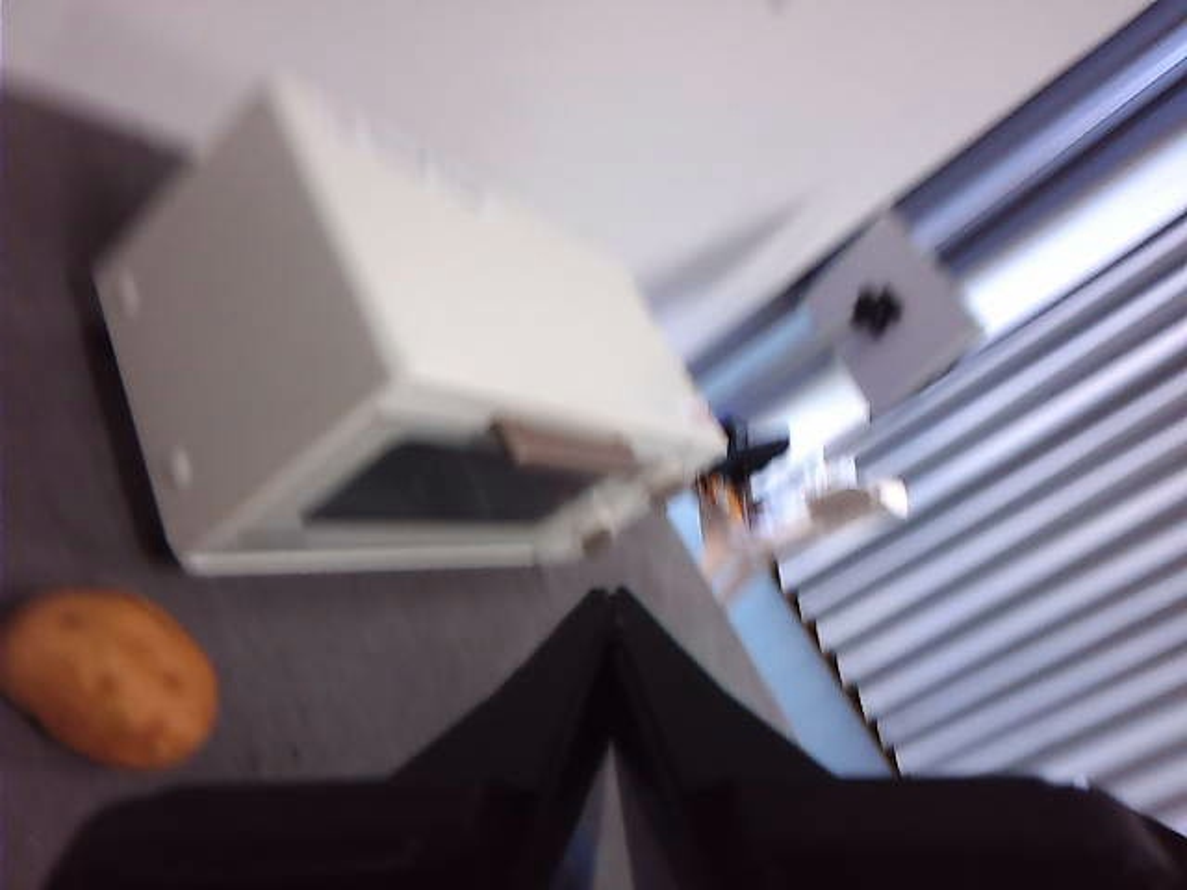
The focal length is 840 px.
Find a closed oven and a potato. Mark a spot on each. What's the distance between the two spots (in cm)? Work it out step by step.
Closed oven: pixel (390, 399), depth ~ 37.2 cm
Potato: pixel (106, 677), depth ~ 35.4 cm
Difference across the image ~ 16.4 cm
Depth difference = 37.2 - 35.4 = 1.8 cm
Straight-line distance = sqrt(difference across the image**2 + depth difference**2) = sqrt(16.4**2 + 1.8**2) = 16.5 cm
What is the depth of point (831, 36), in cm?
101.6
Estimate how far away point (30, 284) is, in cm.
52.2
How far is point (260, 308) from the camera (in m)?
0.41
